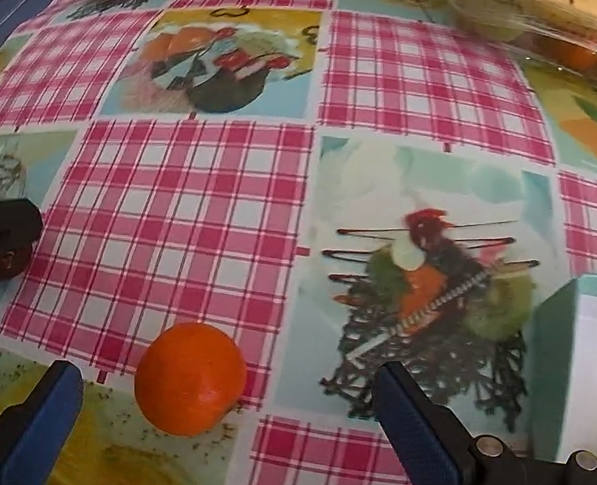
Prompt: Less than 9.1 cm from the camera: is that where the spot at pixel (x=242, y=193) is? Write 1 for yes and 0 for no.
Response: 0

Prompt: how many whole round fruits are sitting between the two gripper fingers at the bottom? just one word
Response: one

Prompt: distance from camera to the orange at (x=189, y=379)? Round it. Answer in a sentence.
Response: Seen from the camera, the orange at (x=189, y=379) lies at a depth of 10 cm.

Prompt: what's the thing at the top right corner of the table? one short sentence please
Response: it's a clear plastic container with something in it.

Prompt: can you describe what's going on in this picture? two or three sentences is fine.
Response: a round orange fruit sits on a tablecloth with pink and white checks and printed pictures of food. dark gripper fingers reach in from the bottom, and a clear plastic container is at the top right. part of a pale green and white object shows at the right edge.

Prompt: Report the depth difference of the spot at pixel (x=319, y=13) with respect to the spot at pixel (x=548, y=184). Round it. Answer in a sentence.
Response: Relative to the spot at pixel (x=548, y=184), the spot at pixel (x=319, y=13) is further back by 7 cm.

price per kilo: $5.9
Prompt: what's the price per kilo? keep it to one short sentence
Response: the price is $5.9 per kilo.

